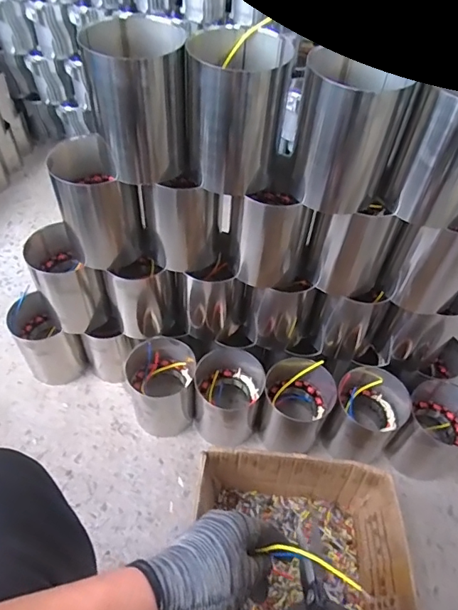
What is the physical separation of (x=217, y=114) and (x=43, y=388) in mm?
654

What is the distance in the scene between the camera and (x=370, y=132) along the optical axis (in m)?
0.53

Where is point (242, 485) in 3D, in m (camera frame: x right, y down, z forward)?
(0.023, 0.310, 0.795)

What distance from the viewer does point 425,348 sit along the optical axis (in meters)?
0.81

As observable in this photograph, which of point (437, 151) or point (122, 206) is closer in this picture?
point (437, 151)

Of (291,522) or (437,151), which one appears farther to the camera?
(291,522)

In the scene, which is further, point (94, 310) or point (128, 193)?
point (94, 310)

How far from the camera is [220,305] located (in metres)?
0.82

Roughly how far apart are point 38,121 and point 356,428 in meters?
1.26

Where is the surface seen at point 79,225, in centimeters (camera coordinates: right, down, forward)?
(-22.5, -12.0, 69.7)

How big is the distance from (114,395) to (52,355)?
0.14m

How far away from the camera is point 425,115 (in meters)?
0.52

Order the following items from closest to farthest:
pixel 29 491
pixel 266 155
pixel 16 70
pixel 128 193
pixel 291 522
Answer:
pixel 29 491 < pixel 266 155 < pixel 128 193 < pixel 291 522 < pixel 16 70

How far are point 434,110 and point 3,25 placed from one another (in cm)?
114.7

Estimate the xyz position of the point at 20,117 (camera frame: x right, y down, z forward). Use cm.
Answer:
(-59.9, -54.0, 133.8)

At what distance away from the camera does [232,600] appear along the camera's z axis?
1.249ft

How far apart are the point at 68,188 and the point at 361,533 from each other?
2.315ft

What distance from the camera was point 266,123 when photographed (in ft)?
1.84

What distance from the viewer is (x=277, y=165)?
692 mm

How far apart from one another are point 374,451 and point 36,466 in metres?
0.62

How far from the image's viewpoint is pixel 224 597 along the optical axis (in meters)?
0.38

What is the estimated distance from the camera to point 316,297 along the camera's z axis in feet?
2.56

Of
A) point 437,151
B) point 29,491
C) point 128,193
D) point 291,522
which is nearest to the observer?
point 29,491
